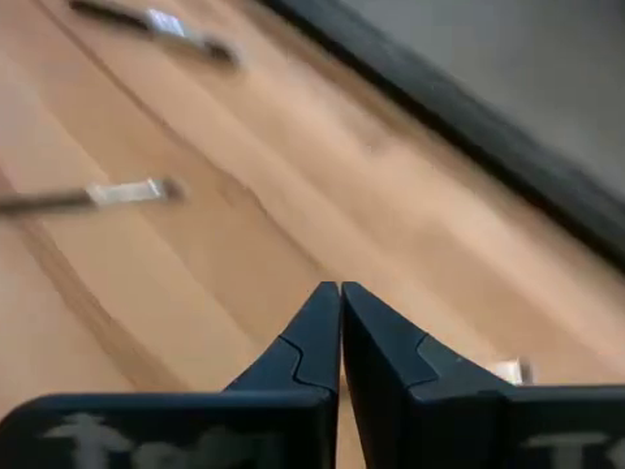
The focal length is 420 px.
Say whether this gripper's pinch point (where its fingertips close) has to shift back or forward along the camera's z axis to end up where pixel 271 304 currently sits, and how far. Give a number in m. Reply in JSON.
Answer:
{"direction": "forward", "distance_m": 0.108}

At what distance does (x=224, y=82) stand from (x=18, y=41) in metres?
0.148

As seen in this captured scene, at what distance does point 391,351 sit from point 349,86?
10.42 inches

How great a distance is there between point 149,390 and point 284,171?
141 mm

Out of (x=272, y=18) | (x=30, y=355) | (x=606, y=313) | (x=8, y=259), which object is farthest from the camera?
(x=272, y=18)

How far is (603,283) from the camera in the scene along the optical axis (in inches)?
9.66

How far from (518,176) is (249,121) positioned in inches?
6.93

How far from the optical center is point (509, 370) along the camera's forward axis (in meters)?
0.214

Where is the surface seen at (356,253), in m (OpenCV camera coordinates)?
(0.024, 0.010, 0.238)

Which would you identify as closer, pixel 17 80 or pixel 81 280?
pixel 81 280

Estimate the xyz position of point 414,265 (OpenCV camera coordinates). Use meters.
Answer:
(0.057, 0.017, 0.238)

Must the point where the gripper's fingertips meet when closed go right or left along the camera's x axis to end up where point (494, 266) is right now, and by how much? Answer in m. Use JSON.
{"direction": "right", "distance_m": 0.095}

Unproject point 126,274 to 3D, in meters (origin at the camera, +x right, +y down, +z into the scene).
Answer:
(-0.096, 0.020, 0.217)

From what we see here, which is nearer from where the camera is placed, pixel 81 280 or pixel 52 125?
pixel 81 280

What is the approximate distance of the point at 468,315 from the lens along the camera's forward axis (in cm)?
22.6

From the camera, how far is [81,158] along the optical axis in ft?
0.814

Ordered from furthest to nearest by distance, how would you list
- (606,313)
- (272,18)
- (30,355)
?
(272,18), (606,313), (30,355)

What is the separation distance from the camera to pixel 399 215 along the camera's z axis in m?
0.253

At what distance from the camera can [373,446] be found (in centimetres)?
8.0

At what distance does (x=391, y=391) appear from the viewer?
68 millimetres

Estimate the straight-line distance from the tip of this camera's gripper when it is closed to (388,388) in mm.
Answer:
42

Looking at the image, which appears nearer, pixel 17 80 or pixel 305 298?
pixel 305 298

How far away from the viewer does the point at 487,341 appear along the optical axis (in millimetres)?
221

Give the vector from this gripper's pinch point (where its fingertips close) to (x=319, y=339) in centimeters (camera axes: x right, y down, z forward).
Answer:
(-0.8, 0.1, -3.6)

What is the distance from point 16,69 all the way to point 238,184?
0.176 meters

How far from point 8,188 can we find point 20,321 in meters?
0.081

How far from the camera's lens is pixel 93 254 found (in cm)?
22.0
